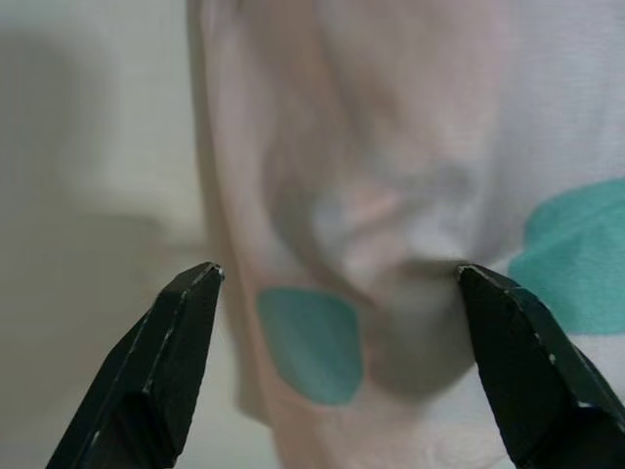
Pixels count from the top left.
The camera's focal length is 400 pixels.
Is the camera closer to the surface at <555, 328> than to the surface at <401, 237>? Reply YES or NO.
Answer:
YES
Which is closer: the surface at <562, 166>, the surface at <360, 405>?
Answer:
the surface at <562, 166>
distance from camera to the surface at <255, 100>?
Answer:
11.7 centimeters
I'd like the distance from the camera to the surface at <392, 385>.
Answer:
11.2 centimeters
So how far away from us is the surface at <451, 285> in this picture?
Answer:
10.4 centimeters
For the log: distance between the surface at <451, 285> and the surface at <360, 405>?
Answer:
4.5 centimeters
